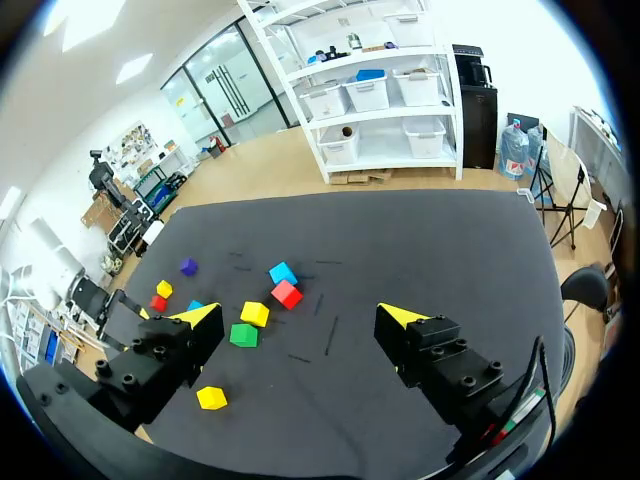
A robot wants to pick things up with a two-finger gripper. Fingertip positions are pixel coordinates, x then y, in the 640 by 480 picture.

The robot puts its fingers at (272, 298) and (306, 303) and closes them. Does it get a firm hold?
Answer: Yes

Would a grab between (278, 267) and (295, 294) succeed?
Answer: No

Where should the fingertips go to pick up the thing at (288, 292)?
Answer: [[271, 296], [304, 280]]

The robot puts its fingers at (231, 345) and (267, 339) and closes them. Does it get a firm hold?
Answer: Yes

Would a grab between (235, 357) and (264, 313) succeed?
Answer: No

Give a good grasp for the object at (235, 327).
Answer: [[234, 322], [268, 351]]

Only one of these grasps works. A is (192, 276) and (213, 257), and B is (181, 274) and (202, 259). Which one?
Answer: B

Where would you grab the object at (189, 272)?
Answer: [[184, 279], [199, 260]]

